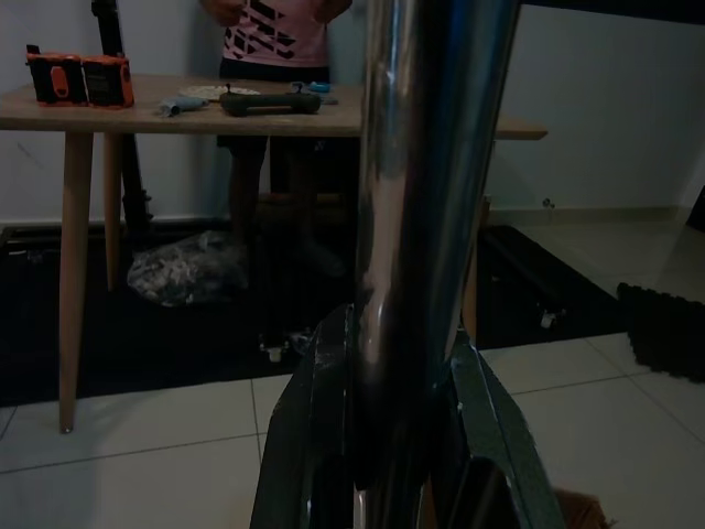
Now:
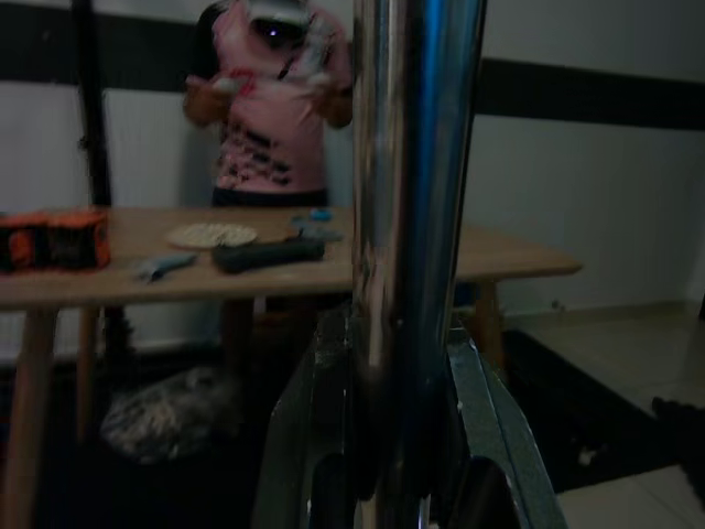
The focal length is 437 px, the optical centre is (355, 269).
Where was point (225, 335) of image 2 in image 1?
[233, 205]
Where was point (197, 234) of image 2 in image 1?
[207, 91]
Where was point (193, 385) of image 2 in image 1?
[205, 245]
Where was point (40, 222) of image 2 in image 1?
[74, 57]
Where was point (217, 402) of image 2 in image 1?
[226, 262]
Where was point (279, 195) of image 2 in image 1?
[282, 67]
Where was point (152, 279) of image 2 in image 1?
[171, 113]
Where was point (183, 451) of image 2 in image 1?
[198, 299]
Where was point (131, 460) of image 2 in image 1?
[154, 302]
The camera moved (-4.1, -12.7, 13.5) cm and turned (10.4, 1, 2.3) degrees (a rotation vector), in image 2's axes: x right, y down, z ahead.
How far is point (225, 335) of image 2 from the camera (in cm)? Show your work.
Match in image 1: (233, 205)
Lens distortion: small
Without the rotation = (233, 205) rotated by (-10.4, -1, -2.3) degrees = (225, 290)
Disparity in y = 290 − 335 = -45 px
Pixels from centre = 290 − 269 = 21 px
Depth = (focal length × move down − pixels from centre × move ahead) / disparity = (437 × (-12.7) − 21 × 13.5) / (-45) = (-5549.9 − 283.5) / (-45) = -5833.4 / (-45) = 129.6 cm
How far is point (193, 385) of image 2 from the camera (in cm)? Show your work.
Match in image 1: (205, 245)
Lens distortion: small
Without the rotation = (205, 245) rotated by (-10.4, -1, -2.3) degrees = (196, 331)
Disparity in y = 331 − 385 = -54 px
Pixels from centre = 331 − 269 = 62 px
Depth = (focal length × move down − pixels from centre × move ahead) / disparity = (437 × (-12.7) − 62 × 13.5) / (-54) = (-5549.9 − 837) / (-54) = -6386.9 / (-54) = 118.3 cm
